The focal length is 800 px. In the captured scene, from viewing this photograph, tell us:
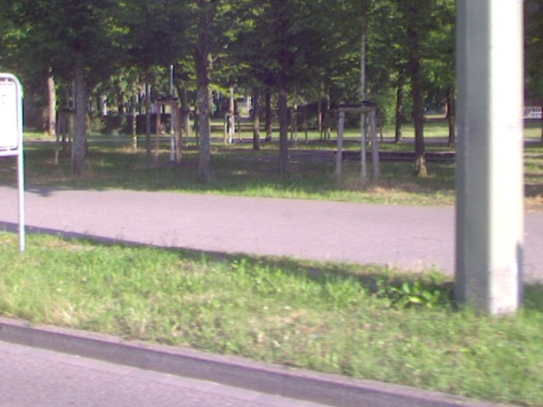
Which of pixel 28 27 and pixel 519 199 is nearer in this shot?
pixel 519 199

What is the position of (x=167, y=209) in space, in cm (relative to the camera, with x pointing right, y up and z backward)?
(-136, -7, -1042)

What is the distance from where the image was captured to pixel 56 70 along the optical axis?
50.8ft

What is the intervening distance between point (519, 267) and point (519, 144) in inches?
31.2

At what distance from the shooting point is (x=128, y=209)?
10384 mm

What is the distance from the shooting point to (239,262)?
6955mm

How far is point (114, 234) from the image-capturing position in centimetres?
882

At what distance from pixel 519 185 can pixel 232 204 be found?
18.6 feet

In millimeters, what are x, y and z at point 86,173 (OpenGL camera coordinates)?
(-3618, 561, -15441)

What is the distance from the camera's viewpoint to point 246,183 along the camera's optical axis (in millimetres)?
13153

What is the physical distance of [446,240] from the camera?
26.9 ft

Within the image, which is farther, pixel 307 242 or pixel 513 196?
pixel 307 242

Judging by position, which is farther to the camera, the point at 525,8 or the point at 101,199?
the point at 101,199

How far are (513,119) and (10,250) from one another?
5029 millimetres

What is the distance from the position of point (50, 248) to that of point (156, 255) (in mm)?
1407

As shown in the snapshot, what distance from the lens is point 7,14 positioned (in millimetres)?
13990

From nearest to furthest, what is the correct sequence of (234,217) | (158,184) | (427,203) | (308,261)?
(308,261) < (234,217) < (427,203) < (158,184)

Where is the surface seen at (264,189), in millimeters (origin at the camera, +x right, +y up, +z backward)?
(-118, 211, -12112)

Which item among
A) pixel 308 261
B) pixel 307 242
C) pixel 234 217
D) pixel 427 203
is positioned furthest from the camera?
pixel 427 203

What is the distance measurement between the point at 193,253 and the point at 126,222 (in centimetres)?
219

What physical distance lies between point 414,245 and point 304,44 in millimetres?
9143

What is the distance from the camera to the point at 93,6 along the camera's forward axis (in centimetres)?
1266

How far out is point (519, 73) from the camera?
5420 mm
